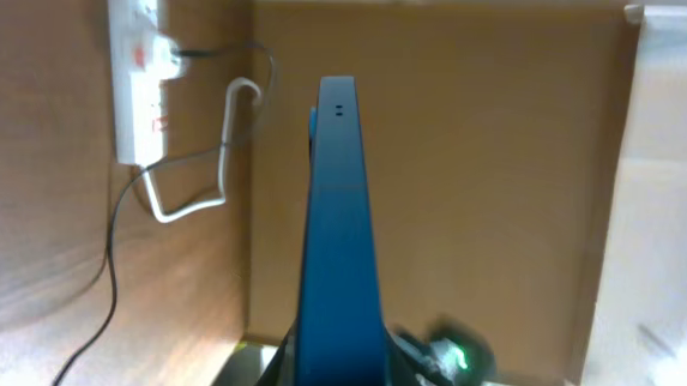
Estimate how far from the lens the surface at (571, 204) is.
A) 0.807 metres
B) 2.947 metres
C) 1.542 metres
A
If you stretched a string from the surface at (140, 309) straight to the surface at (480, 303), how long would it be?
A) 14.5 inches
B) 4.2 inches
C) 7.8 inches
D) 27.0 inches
D
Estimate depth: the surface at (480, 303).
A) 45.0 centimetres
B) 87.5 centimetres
B
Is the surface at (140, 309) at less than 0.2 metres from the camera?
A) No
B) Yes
A
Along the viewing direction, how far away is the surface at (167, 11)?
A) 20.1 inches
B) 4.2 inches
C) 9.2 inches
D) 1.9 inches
A
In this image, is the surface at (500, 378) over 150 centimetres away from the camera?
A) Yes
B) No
B
